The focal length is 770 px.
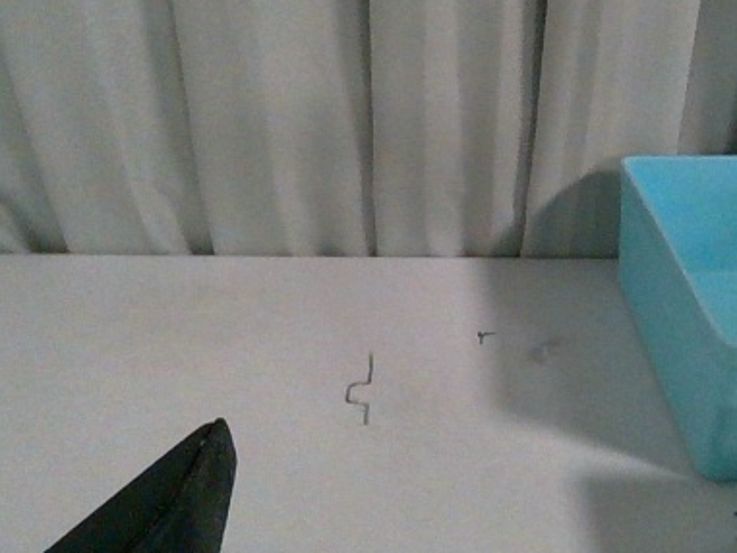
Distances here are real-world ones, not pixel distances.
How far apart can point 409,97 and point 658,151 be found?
0.193 metres

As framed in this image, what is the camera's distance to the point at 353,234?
63.7cm

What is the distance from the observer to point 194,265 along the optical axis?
0.650m

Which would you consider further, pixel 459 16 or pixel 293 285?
pixel 293 285

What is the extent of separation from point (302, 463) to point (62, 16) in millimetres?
341

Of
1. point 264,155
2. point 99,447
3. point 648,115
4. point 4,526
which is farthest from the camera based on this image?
point 264,155

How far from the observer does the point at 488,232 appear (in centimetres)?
62.5

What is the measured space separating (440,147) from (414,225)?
0.243 feet

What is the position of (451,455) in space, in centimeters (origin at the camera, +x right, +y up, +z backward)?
(5.0, -10.5, -45.4)

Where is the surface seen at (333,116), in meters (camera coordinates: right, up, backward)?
(-0.024, 0.118, -0.574)

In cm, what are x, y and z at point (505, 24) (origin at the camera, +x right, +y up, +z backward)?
(9.4, 17.2, -51.7)

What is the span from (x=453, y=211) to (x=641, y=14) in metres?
0.204

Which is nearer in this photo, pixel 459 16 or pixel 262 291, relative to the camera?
pixel 459 16

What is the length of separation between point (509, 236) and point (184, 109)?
0.883 ft

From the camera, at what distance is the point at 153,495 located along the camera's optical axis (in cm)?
8.6

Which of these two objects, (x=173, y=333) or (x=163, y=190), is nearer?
(x=173, y=333)

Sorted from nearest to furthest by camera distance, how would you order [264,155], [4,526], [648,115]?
[4,526], [648,115], [264,155]

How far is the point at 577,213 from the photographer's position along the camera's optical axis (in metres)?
0.600

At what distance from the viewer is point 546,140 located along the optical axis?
1.838ft

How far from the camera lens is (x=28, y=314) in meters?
0.602

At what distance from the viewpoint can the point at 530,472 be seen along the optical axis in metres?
0.437

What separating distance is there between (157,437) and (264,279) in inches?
6.99

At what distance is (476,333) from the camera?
0.549 m
